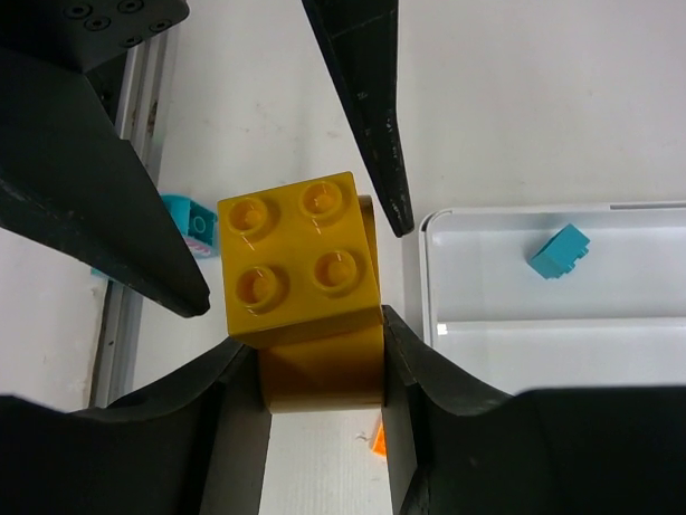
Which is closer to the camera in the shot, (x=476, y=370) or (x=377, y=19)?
(x=377, y=19)

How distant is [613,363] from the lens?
32.1cm

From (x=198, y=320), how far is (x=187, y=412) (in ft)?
1.01

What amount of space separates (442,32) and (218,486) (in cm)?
45.3

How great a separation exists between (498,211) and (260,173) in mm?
205

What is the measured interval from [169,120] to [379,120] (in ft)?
1.25

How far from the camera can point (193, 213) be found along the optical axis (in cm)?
35.5

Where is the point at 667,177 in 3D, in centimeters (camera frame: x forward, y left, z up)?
(36.6, -27.3, 6.8)

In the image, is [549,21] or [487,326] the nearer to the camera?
[487,326]

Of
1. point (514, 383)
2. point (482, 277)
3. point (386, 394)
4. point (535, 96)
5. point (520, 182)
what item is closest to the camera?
point (386, 394)

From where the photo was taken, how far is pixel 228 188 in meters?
0.39

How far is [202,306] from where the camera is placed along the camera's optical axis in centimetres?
13.4

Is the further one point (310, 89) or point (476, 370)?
point (310, 89)

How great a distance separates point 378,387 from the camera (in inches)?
4.48

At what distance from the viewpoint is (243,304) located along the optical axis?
0.09m

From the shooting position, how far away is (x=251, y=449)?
0.10 m

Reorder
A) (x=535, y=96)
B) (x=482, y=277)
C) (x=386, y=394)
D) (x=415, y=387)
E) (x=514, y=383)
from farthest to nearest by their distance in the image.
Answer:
(x=535, y=96)
(x=482, y=277)
(x=514, y=383)
(x=386, y=394)
(x=415, y=387)

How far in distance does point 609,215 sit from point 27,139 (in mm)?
354

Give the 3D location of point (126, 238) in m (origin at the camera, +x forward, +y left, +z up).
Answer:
(0.113, 0.055, 0.005)

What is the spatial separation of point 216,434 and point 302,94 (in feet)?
1.28

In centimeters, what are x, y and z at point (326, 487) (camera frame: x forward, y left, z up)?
(31.4, 1.2, -16.5)

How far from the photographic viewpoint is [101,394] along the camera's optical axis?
13.65 inches

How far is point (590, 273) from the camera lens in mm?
342
